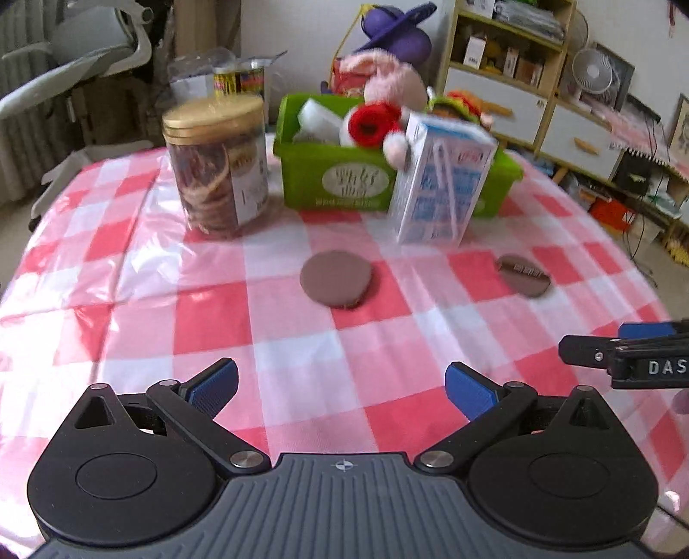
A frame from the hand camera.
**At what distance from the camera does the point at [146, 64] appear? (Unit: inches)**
31.9 inches from the camera.

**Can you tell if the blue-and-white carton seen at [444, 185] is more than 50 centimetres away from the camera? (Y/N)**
N

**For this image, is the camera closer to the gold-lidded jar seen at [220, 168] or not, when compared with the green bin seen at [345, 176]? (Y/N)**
Y

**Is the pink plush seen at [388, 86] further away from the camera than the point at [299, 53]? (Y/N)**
N

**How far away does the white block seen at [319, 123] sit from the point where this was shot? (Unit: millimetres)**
285 millimetres, roughly.

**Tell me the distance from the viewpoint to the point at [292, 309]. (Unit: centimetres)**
I'd say 22.0 centimetres.

